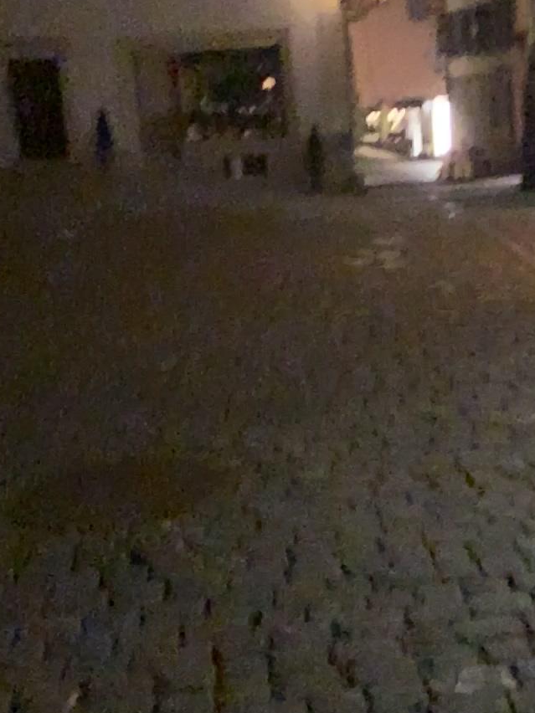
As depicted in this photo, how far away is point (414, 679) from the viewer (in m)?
3.04

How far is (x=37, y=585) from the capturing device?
12.5ft

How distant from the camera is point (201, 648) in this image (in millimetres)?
3329

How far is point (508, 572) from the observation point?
11.8ft

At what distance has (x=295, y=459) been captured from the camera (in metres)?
4.74

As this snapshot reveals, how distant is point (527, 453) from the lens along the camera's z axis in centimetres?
459
